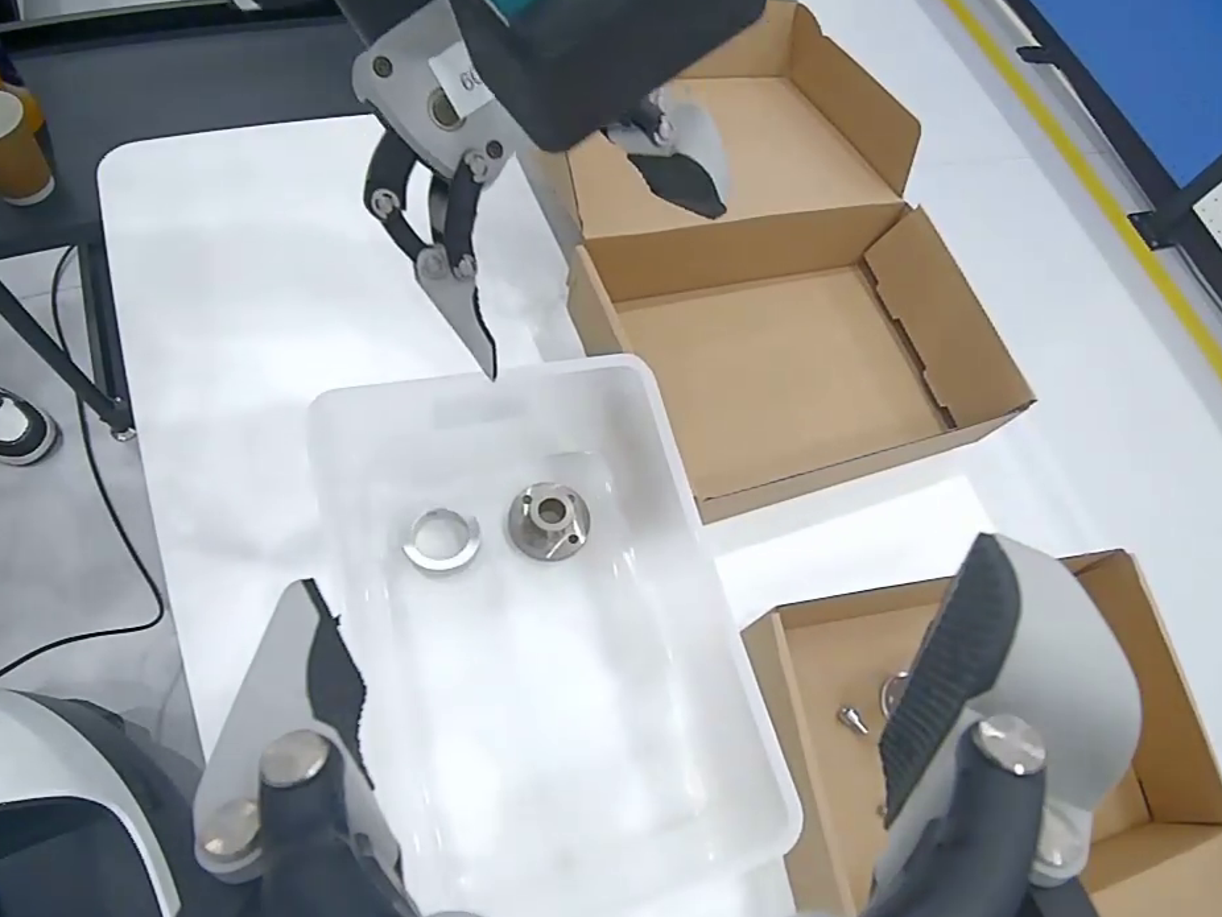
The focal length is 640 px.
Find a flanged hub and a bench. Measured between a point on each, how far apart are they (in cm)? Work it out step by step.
Flanged hub: at (549, 517), depth ≈ 43.1 cm
Bench: at (225, 255), depth ≈ 44.3 cm
Difference in the image plane ≈ 30.1 cm
Depth difference = 44.3 − 43.1 = 1.2 cm
Total distance = √(difference in the image plane² + depth difference²) = √(30.1² + 1.2²) = 30.1 cm
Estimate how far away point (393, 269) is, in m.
0.474
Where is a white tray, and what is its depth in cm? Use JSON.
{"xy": [553, 692], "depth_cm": 40.0}
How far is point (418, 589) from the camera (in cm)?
40.1
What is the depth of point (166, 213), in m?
0.442
